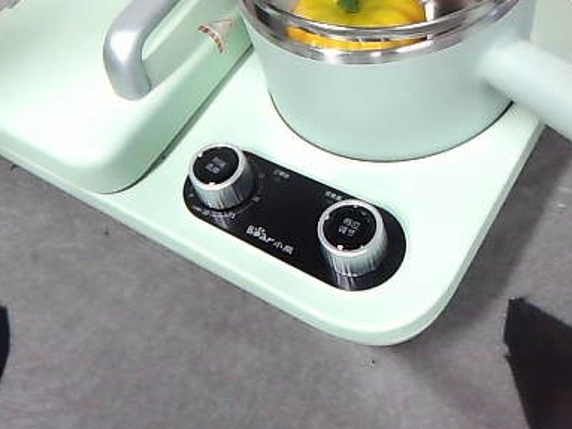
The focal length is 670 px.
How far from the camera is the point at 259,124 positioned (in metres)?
0.40

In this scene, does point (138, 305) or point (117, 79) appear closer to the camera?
point (117, 79)

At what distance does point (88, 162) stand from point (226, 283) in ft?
0.36

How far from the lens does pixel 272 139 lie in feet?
1.30

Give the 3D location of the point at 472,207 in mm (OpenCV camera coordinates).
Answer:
(95, -4, 348)

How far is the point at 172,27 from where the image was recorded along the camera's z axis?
0.39m

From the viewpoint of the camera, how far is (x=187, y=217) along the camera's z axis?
1.240 feet

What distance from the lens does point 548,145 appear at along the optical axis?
1.382ft

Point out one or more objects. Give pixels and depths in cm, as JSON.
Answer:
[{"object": "yellow pumpkin", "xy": [360, 5], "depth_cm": 36.8}]

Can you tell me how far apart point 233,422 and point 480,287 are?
15.3 centimetres

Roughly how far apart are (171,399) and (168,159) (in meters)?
0.14

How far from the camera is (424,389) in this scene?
1.182 ft

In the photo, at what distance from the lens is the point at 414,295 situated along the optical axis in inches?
12.93

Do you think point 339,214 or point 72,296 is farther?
point 72,296

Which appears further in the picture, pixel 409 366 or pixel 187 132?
pixel 187 132

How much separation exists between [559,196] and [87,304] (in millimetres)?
294

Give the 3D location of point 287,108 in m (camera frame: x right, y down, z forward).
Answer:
(0.001, -0.060, 0.377)

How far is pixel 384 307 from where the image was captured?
32.8 cm
